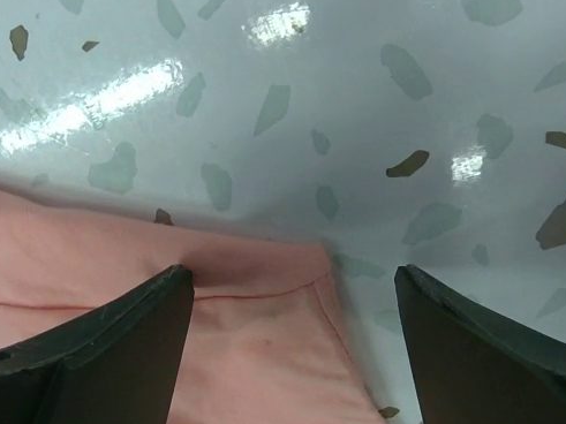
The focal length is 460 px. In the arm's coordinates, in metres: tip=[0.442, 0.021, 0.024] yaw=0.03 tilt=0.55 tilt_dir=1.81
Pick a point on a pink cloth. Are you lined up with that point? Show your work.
Pink cloth: pixel (272, 413)
Where the gripper would land: (295, 264)
Gap right in the picture ≈ -0.011 m
Gap up in the picture ≈ -0.074 m
Picture right, in the arm's axes = (cos(yaw), sin(yaw)) = (cos(0.03), sin(0.03)) = (1.000, 0.030)
Picture up, in the arm's axes = (-sin(yaw), cos(yaw)) = (-0.030, 1.000)
Move = gap right × picture right + gap up × picture up = -0.011 × (1.000, 0.030) + (-0.074) × (-0.030, 1.000) = (-0.009, -0.074) m
Goal = tip + move = (0.442, 0.021) + (-0.009, -0.074) = (0.433, -0.053) m
Distance to move = √((-0.009)² + (-0.074)²) = 0.075 m
Lined up (within 0.02 m)? 0.075 ≥ 0.02, so no
